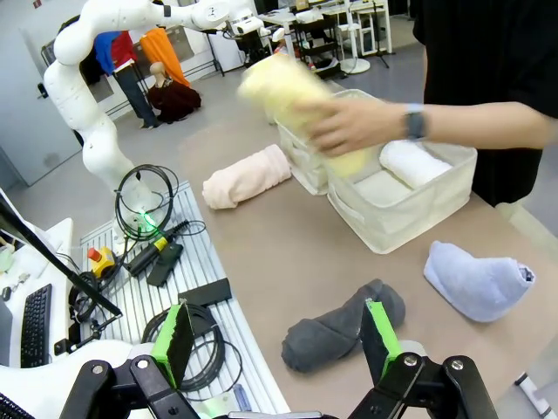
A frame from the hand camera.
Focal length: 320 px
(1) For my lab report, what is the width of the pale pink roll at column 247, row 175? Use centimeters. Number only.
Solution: 9.4
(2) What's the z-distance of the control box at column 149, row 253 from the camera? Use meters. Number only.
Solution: 0.931
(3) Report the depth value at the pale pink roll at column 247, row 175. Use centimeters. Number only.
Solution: 76.6
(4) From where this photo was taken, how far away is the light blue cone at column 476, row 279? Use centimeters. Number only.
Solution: 41.1
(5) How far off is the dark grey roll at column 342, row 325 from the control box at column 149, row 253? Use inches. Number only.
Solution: 27.2
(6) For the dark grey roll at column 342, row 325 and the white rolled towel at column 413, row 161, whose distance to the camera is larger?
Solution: white rolled towel
